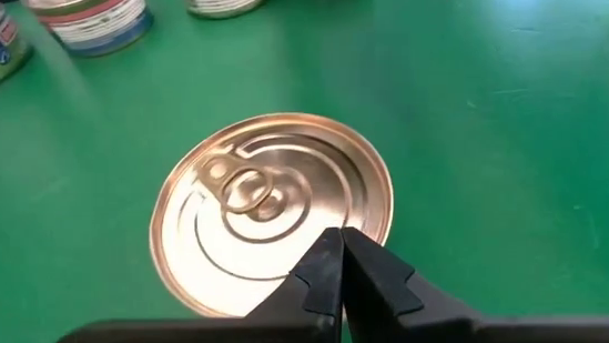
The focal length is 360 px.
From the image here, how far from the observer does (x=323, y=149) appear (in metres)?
0.162

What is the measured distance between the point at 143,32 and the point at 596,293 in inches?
13.60

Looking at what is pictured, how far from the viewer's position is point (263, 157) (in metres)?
0.167

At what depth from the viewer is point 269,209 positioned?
6.04 inches

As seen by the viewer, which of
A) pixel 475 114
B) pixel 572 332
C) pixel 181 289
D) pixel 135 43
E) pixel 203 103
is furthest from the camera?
pixel 135 43

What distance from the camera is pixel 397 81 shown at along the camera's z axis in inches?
8.77

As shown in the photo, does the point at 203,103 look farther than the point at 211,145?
Yes

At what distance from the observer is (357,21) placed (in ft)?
0.895

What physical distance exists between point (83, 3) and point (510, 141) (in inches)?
11.78

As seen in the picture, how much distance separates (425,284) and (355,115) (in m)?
0.151

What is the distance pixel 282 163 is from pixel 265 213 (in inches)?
0.98

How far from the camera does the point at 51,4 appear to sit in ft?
0.877

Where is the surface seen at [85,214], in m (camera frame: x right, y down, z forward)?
(-0.117, 0.023, 0.193)

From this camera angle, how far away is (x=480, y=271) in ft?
0.468

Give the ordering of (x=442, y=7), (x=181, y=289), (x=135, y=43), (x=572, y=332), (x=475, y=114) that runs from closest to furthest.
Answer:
1. (x=572, y=332)
2. (x=181, y=289)
3. (x=475, y=114)
4. (x=442, y=7)
5. (x=135, y=43)

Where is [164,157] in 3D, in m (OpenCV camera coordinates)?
(-0.082, -0.008, 0.212)

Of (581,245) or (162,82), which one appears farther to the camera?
(162,82)

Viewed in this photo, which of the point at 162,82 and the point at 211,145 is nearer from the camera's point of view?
the point at 211,145

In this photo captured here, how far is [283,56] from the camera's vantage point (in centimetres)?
25.8

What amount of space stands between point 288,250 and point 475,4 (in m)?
0.235

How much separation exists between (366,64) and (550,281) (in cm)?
16.1

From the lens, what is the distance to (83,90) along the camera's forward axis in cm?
26.9

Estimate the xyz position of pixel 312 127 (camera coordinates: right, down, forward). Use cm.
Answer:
(0.4, -2.0, 16.6)
